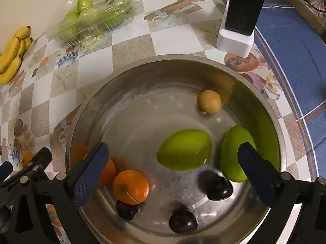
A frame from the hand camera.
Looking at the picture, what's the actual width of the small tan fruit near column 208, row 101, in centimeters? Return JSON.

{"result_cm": 2.6}

